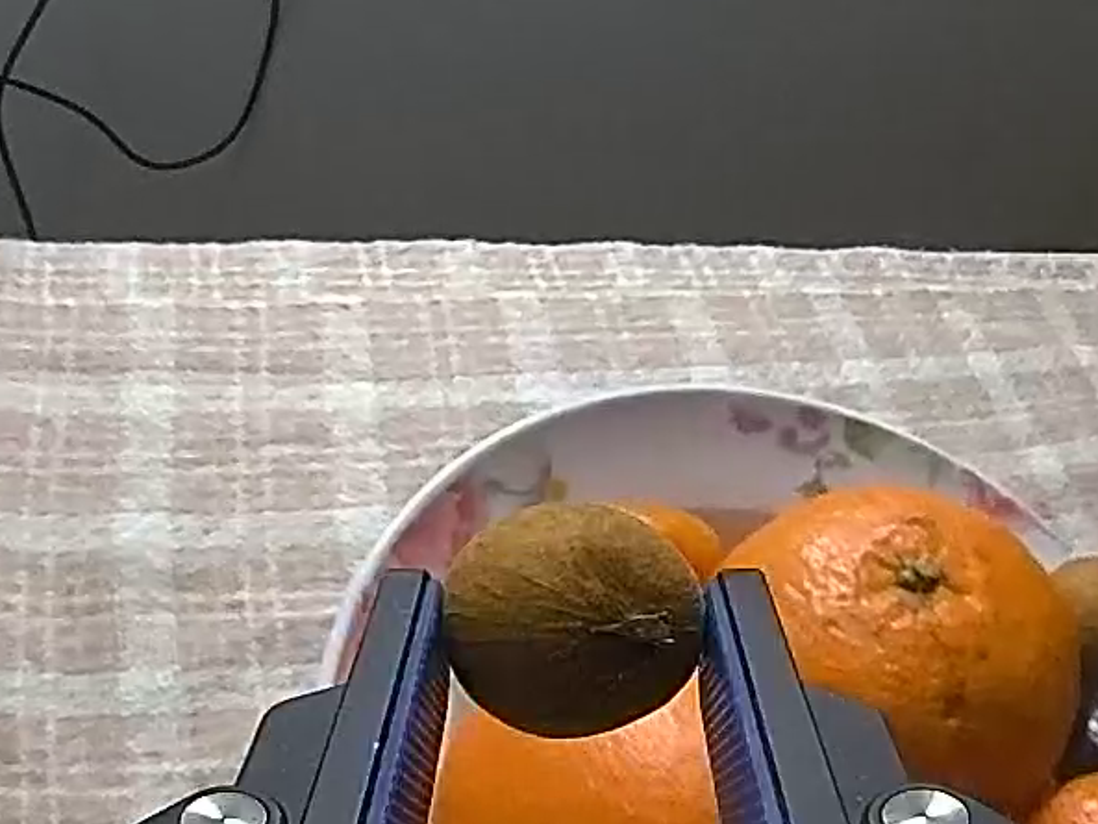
- In a re-render with exponential distance fog, which would show stronger contrast, the big orange at (910,604) or the small round dull-yellow fruit at (571,613)?
- The small round dull-yellow fruit.
- In a camera frame with z pointing forward, is the z-offset from the big orange at (910,604) to the small round dull-yellow fruit at (571,613) positive or negative?
- Negative.
- Suppose the camera faces due south. Is the small round dull-yellow fruit at (571,613) on the west or east side of the big orange at (910,604)?
- East.
- After rotating the image 360 degrees, does the small round dull-yellow fruit at (571,613) appear to the left of the big orange at (910,604)?
- Yes.
